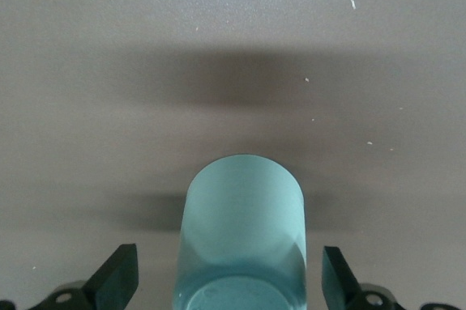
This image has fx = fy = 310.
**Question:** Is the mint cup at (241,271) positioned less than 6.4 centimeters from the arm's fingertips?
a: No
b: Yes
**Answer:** b: Yes

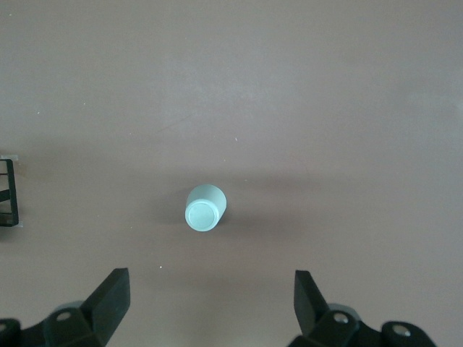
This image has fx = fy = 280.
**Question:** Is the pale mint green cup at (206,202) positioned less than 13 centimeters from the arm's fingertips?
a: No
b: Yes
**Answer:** a: No

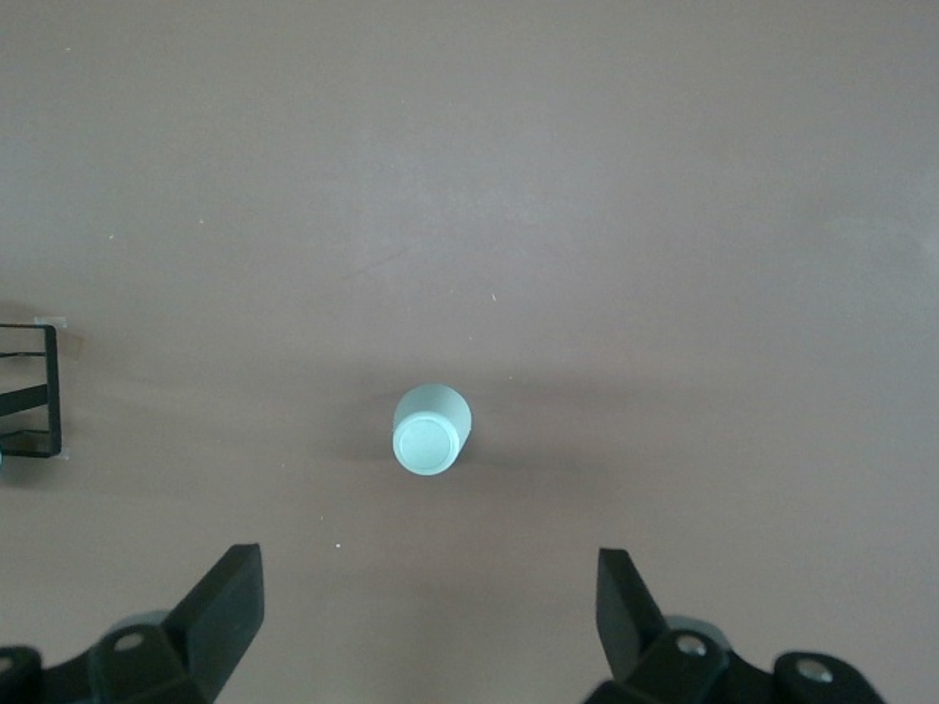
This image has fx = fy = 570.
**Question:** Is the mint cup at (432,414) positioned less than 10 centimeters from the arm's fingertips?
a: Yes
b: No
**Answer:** b: No

